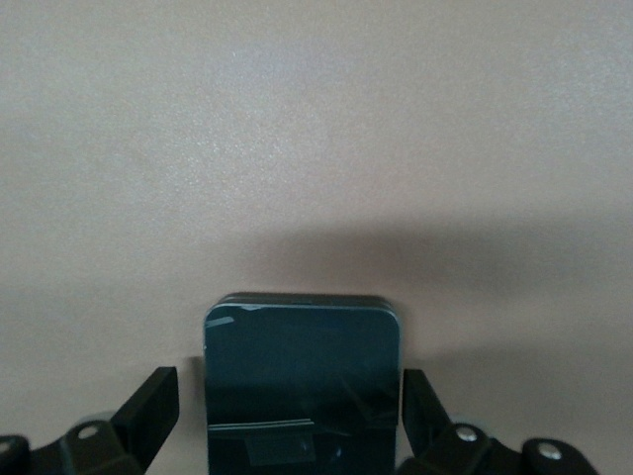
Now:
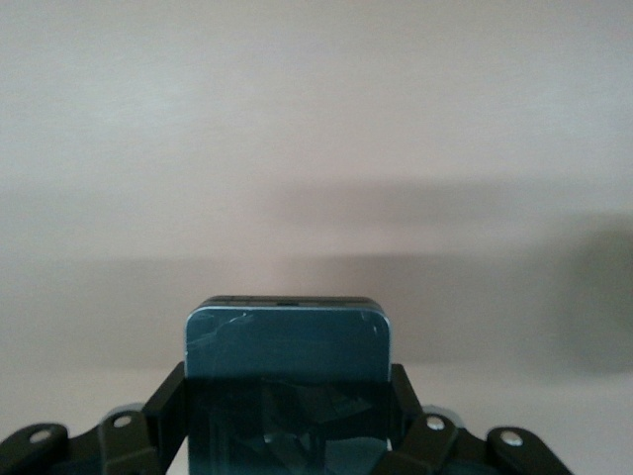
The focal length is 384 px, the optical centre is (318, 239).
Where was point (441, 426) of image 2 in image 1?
on the gripper
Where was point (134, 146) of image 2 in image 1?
out of view
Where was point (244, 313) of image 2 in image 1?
moved
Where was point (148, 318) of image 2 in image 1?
[511, 184]
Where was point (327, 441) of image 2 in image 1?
moved
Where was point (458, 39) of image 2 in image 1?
out of view
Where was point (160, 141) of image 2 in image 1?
out of view
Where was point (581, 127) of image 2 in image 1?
out of view
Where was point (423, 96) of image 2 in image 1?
out of view
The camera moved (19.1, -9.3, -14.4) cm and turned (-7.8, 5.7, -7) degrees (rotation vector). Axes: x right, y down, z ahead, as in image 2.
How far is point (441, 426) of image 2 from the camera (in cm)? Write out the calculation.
Same point in image 1: it moves with the camera, so can't triangulate
Estimated depth ≈ 10.7 cm
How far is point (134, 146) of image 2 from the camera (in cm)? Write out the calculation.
Same point in image 1: out of view, so can't triangulate
Estimated depth ≈ 26.3 cm
